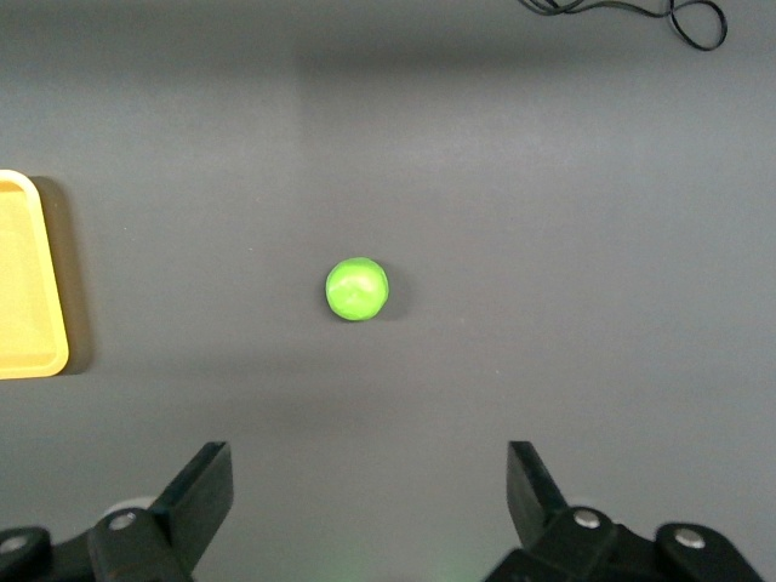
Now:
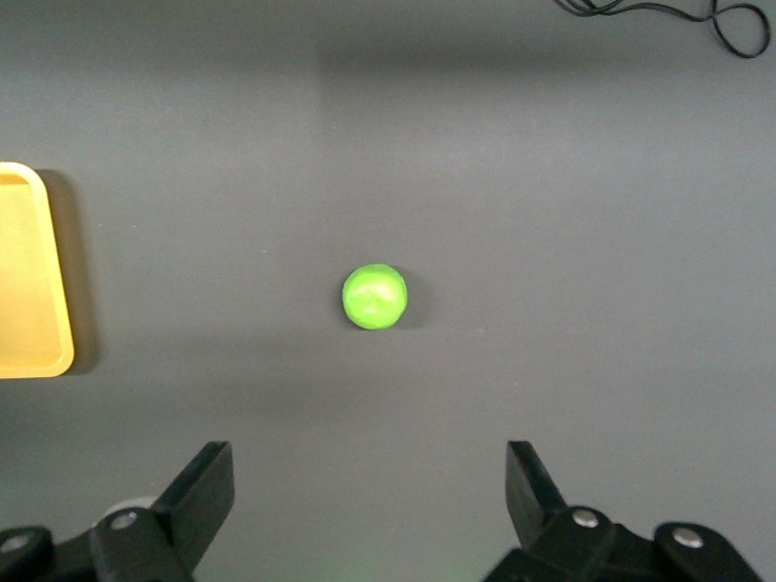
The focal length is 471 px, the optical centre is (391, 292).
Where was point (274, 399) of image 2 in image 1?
[264, 393]
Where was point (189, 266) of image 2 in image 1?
[178, 265]
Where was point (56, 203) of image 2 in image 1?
[49, 208]
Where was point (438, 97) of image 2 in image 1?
[412, 96]
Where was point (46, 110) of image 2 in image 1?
[39, 120]
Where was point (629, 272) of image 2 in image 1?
[604, 259]
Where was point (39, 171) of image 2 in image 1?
[33, 178]
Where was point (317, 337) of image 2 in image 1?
[303, 331]
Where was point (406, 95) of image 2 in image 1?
[382, 95]
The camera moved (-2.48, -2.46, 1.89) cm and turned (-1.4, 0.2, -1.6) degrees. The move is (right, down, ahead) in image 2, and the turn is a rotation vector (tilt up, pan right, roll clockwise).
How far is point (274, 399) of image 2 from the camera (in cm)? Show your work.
Same point in image 1: (264, 393)
Lens distortion: small
Corrected for the turn = (264, 393) rotated by (1.4, -0.2, 1.6) degrees = (260, 378)
Disparity in y = 378 - 399 = -21 px
Pixels from centre = 378 - 292 = 86 px
Depth = (focal length × move down - pixels from centre × move ahead) / disparity = (471 × (-2.46) - 86 × 1.89) / (-21) = (-1158.66 - 162.54) / (-21) = -1321.2 / (-21) = 62.9 cm
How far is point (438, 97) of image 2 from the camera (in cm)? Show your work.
Same point in image 1: (412, 96)
Lens distortion: small
Corrected for the turn = (412, 96) rotated by (1.4, -0.2, 1.6) degrees = (416, 83)
Disparity in x = 416 - 438 = -22 px
Pixels from centre = 416 - 391 = 25 px
Depth = (focal length × move right - pixels from centre × move ahead) / disparity = (471 × (-2.48) - 25 × 1.89) / (-22) = (-1168.08 - 47.25) / (-22) = -1215.33 / (-22) = 55.2 cm
